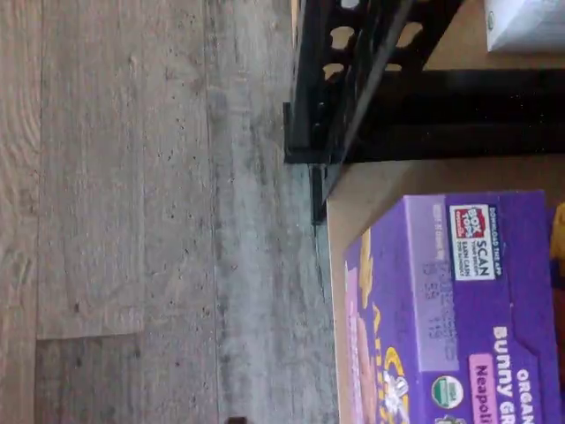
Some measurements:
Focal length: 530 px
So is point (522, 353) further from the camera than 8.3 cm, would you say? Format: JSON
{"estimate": true}
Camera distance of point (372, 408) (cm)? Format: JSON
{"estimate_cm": 24.5}
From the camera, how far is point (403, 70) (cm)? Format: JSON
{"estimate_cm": 26.1}
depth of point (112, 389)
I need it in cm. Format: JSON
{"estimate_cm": 42.0}
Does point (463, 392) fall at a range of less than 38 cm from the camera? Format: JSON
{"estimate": true}
